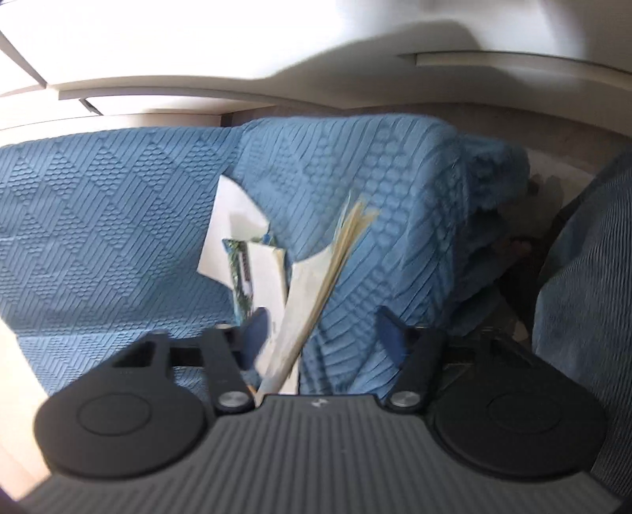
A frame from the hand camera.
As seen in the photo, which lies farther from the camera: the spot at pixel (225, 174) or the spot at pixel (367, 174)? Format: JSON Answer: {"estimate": "spot at pixel (225, 174)"}
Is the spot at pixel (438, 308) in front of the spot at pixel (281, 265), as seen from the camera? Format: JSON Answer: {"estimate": true}
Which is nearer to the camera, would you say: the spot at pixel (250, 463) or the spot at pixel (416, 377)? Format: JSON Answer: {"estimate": "spot at pixel (250, 463)"}
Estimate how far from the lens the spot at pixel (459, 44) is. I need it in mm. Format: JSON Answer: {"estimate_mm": 201}
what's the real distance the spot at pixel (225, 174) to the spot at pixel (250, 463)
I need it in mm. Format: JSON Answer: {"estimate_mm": 476}
